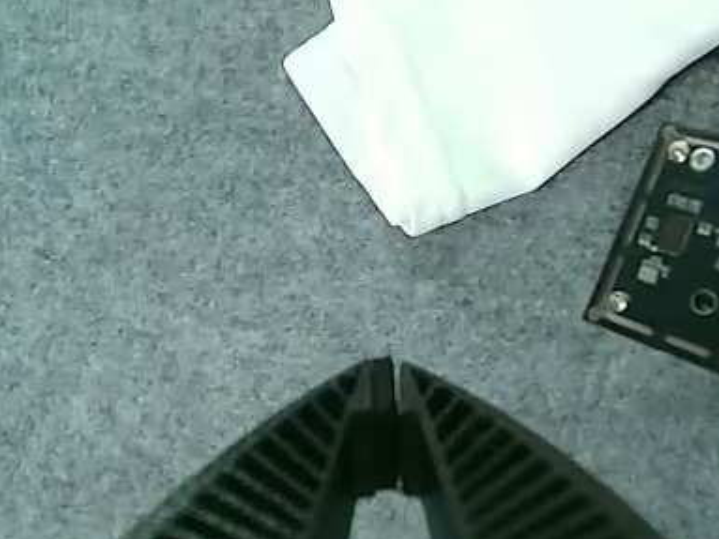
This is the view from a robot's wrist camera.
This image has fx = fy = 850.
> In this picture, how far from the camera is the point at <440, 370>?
The point at <440, 370> sits about 0.288 m away.
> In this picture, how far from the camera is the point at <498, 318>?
The point at <498, 318> sits about 0.284 m away.
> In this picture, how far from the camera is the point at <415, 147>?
The point at <415, 147> sits about 0.293 m away.
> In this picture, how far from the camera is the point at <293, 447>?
The point at <293, 447> sits about 0.109 m away.
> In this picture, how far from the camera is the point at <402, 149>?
The point at <402, 149> sits about 0.295 m away.
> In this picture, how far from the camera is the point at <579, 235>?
The point at <579, 235> sits about 0.279 m away.
